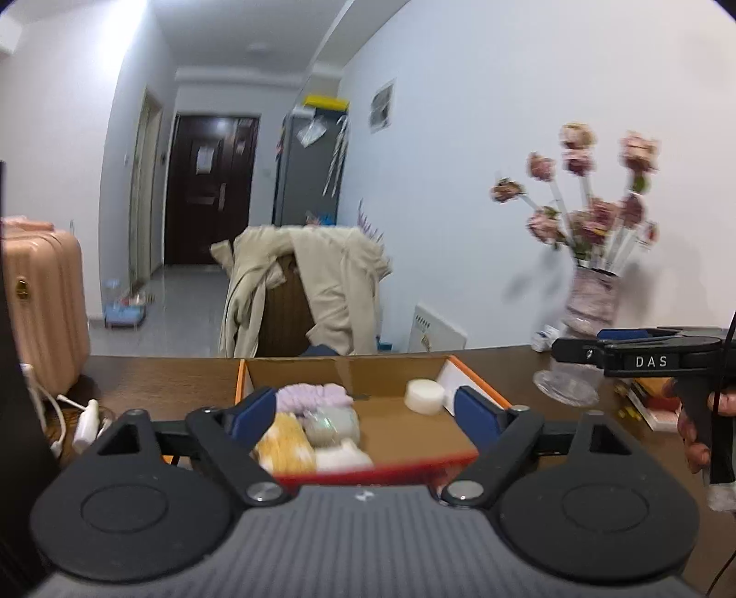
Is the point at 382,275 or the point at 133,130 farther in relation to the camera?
the point at 133,130

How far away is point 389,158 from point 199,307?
218.4 cm

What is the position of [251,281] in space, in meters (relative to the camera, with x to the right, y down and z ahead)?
(-0.362, -0.081, 1.038)

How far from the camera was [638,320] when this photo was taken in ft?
2.110

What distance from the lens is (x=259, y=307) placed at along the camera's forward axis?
1.055 metres

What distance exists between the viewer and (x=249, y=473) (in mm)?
65

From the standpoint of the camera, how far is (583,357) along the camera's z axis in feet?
0.694

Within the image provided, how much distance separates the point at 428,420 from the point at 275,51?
4.071 metres

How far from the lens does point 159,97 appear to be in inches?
110.27

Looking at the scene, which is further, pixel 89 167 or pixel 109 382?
pixel 89 167

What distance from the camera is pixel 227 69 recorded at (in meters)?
3.358

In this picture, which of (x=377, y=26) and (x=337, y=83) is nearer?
(x=377, y=26)

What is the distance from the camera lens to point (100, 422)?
0.339 m

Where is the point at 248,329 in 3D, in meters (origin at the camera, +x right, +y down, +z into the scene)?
(-0.378, 0.071, 1.048)

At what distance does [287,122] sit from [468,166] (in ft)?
6.754

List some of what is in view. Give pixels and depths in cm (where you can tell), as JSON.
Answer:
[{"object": "white round sponge", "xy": [426, 396], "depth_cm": 49.9}, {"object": "yellow soft toy", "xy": [283, 442], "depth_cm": 31.5}, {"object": "lilac fluffy cloth", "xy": [313, 397], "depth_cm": 44.3}, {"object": "pink suitcase", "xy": [42, 295]}, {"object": "iridescent crumpled ball", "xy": [332, 423], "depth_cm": 37.3}, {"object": "open cardboard box", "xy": [465, 375], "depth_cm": 50.8}]

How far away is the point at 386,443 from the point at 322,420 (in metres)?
0.105

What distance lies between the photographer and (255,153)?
4.140 m
